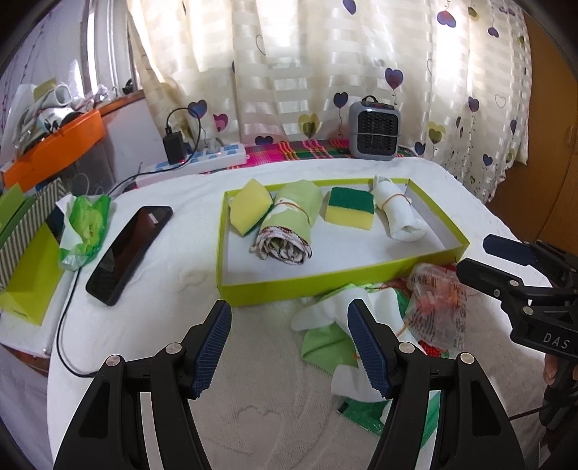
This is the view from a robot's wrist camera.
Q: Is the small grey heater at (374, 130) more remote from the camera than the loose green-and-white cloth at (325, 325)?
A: Yes.
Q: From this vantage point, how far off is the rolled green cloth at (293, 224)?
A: 20.5 centimetres.
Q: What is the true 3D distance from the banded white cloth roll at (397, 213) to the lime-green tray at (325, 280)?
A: 13.5 centimetres.
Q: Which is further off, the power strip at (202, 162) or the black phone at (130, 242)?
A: The power strip.
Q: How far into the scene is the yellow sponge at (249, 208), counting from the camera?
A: 22.9 centimetres.
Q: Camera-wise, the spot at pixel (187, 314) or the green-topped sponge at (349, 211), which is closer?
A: The spot at pixel (187, 314).
